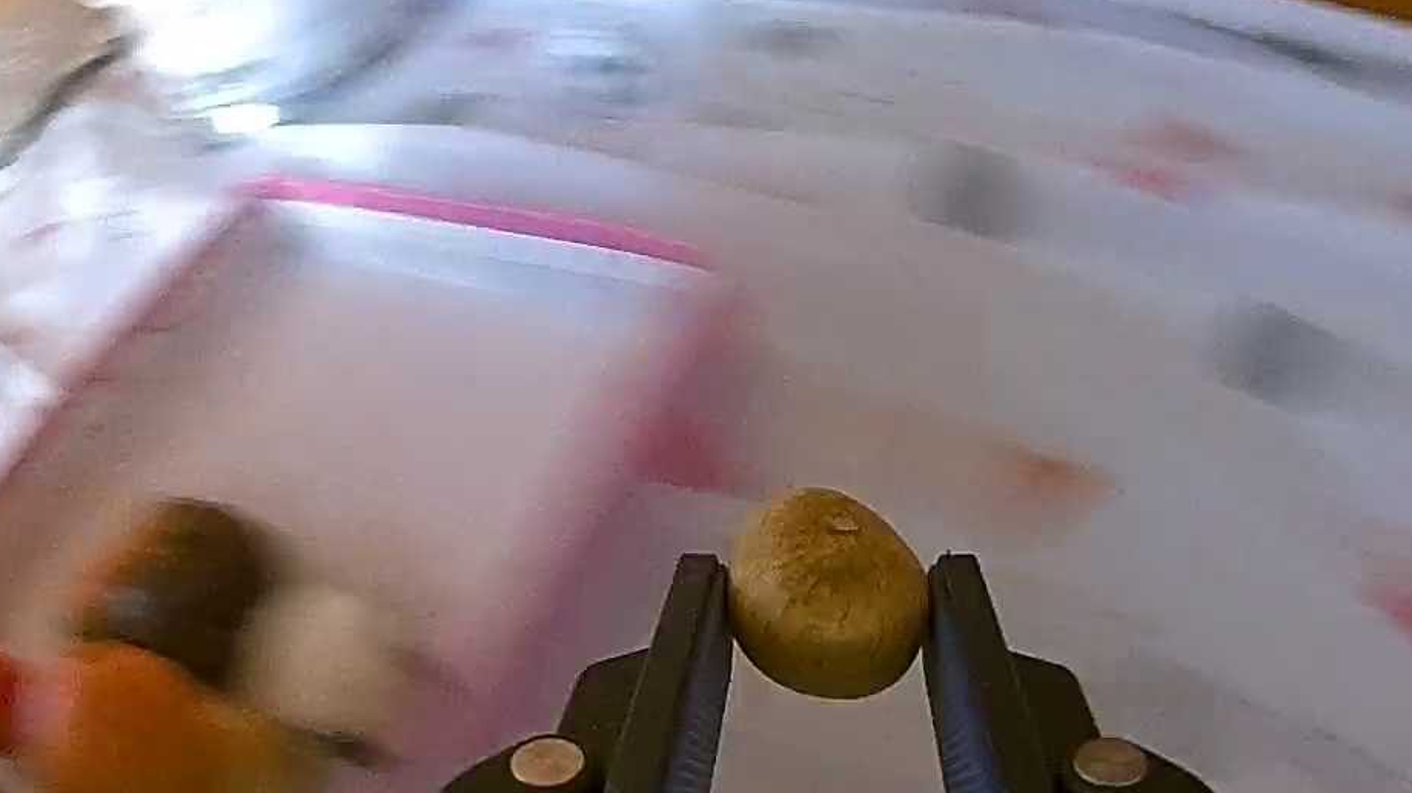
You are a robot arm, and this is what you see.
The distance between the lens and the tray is 260 mm.
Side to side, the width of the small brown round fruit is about 24 mm.
